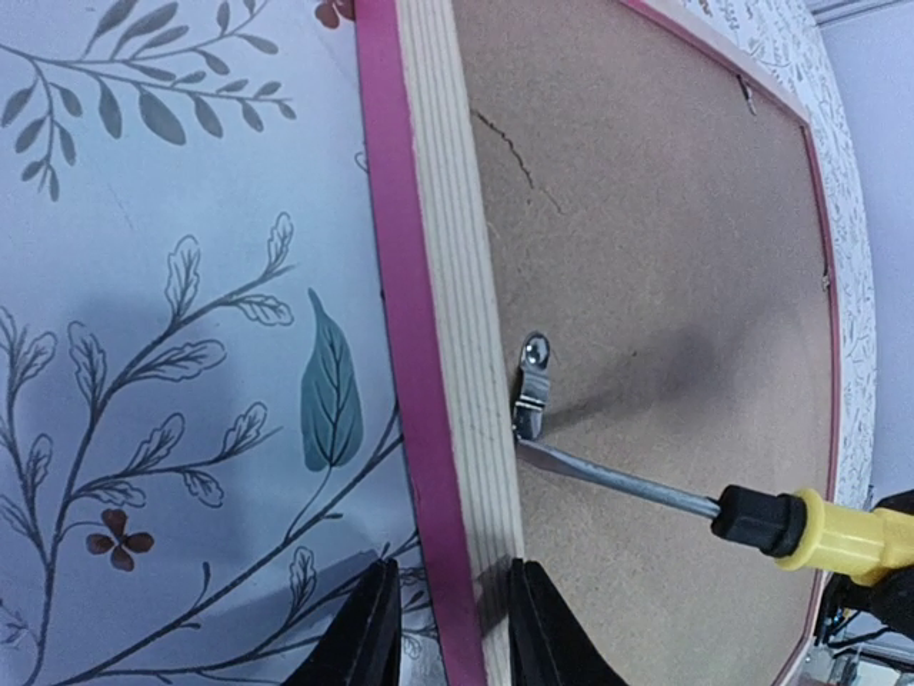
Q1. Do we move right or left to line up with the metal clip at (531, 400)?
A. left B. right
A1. B. right

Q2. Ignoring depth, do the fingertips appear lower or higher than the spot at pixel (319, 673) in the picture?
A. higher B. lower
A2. A. higher

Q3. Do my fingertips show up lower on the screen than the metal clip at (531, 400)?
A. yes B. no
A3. A. yes

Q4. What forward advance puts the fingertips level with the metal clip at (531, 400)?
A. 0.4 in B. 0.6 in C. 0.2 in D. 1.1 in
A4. D. 1.1 in

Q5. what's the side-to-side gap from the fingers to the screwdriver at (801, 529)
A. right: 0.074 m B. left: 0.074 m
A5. A. right: 0.074 m

